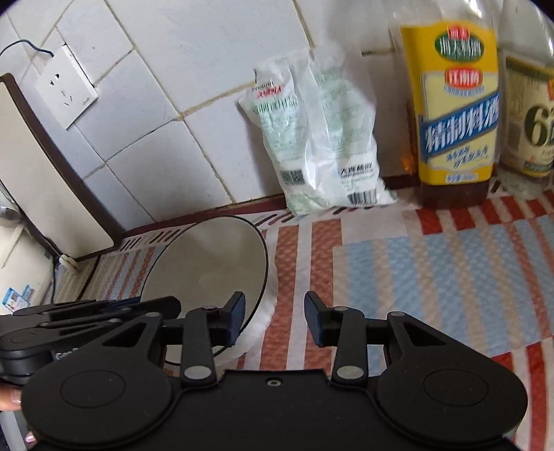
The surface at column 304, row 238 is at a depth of 242 mm.
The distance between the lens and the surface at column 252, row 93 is 207 mm.
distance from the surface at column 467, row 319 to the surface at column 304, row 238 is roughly 160 mm
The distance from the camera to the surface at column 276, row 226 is 268 mm.
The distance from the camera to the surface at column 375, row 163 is 201 mm.
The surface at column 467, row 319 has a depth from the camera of 138 mm.
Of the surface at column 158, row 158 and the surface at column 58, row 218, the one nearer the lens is the surface at column 158, row 158.
